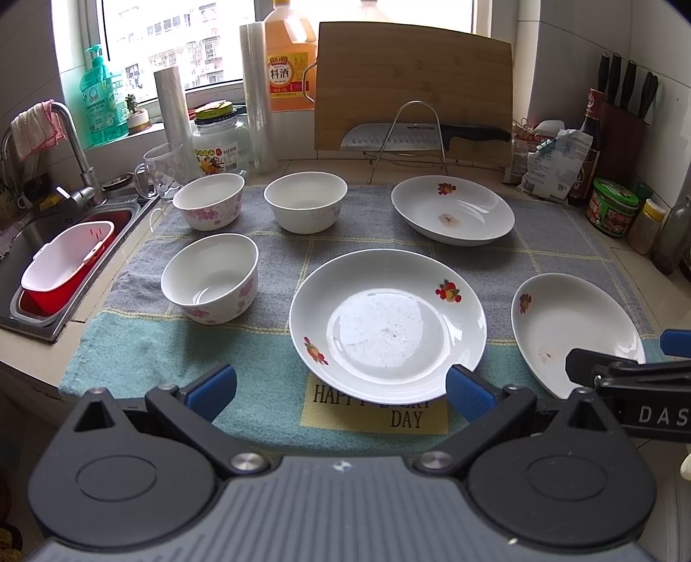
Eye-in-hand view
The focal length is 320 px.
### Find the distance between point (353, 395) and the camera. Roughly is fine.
~0.23m.

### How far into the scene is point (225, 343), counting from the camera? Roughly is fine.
~0.29m.

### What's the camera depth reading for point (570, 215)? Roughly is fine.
~0.47m.

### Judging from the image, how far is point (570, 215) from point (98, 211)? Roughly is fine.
~0.95m.

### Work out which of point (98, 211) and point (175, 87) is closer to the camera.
Point (175, 87).

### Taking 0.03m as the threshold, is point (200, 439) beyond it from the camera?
Yes.

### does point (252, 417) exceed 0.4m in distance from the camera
No.

